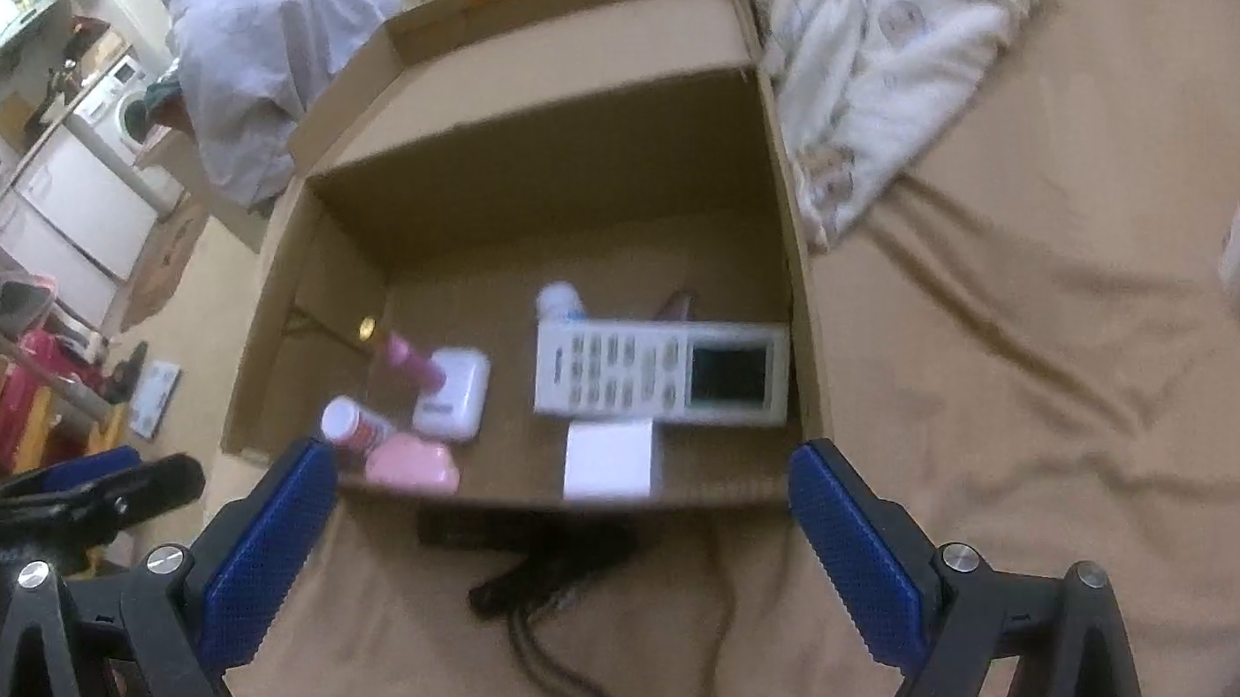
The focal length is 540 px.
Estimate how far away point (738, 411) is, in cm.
23.4
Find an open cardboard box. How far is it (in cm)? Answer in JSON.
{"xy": [784, 172], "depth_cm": 19.1}
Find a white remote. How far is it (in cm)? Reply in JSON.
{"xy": [660, 368], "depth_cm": 24.6}
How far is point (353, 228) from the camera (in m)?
0.356
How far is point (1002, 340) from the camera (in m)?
0.207
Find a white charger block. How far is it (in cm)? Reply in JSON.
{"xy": [609, 459], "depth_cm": 24.0}
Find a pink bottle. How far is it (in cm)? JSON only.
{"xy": [414, 359], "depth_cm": 28.2}
